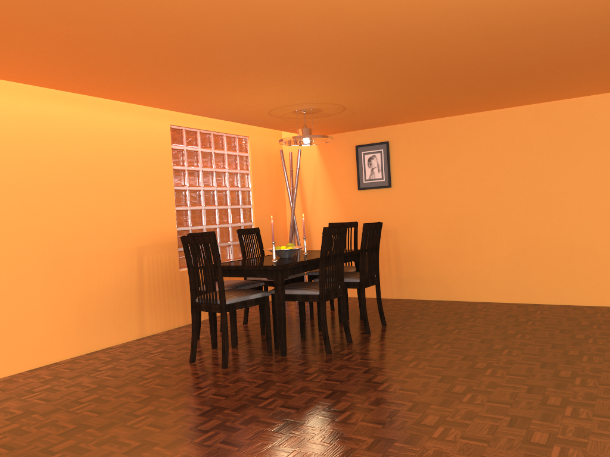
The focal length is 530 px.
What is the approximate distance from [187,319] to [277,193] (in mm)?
1824

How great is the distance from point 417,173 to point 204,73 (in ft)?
8.82

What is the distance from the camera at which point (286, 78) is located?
3.18 m

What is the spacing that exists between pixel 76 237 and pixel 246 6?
2310 mm

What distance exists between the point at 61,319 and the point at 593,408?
3161mm

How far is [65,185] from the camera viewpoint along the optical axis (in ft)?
11.9

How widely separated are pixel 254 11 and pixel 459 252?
11.1 ft

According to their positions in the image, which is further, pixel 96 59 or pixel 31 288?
pixel 31 288

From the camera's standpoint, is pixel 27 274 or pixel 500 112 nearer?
pixel 27 274

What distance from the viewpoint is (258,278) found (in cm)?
431

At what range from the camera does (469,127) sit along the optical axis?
4789 mm

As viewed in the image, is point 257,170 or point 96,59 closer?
point 96,59

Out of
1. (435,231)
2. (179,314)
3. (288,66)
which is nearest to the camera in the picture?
(288,66)

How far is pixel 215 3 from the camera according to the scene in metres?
2.03

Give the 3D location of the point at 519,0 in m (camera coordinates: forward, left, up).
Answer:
(2.17, -0.88, 0.94)

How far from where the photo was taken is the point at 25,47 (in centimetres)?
238

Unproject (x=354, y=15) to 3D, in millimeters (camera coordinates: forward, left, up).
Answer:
(2228, -210, 901)

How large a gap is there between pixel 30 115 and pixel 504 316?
3.71 m

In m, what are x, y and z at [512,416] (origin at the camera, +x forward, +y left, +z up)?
(2.18, -0.86, -0.78)

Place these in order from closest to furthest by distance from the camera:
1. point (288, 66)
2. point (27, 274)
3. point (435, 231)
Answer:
1. point (288, 66)
2. point (27, 274)
3. point (435, 231)

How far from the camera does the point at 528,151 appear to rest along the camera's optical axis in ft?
14.9

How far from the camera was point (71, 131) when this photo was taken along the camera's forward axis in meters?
3.68

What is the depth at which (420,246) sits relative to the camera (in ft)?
16.7
